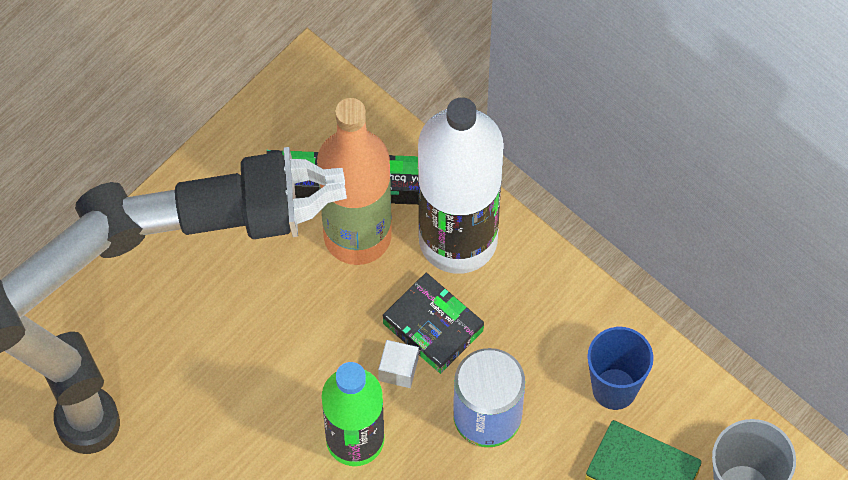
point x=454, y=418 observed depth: 2.83 metres
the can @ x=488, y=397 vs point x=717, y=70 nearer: the can @ x=488, y=397
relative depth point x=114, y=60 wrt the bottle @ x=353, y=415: 1.26 metres
